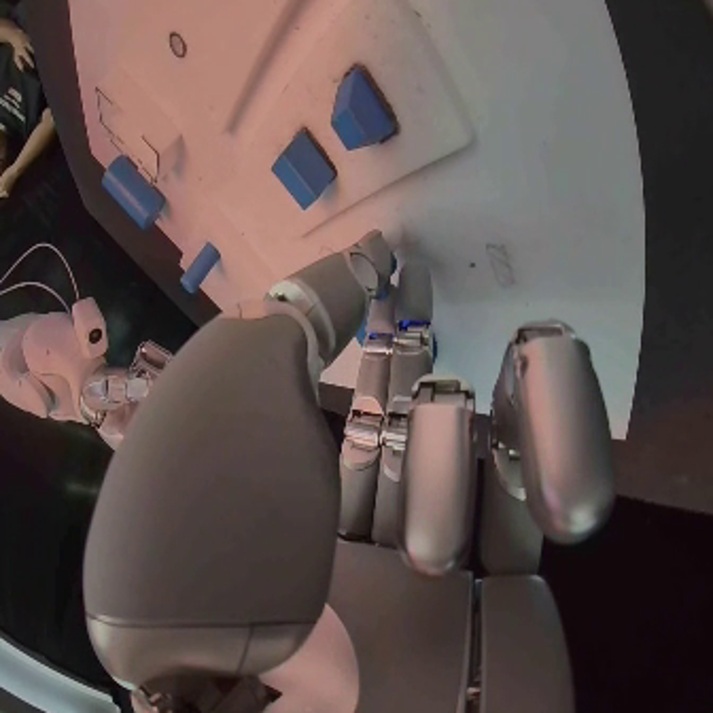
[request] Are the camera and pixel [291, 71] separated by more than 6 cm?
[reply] Yes.
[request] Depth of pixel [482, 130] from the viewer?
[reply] 8.4 cm.
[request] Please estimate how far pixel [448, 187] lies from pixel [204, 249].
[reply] 20.4 cm.
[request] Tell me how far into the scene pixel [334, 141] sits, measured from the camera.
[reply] 10.8 cm.
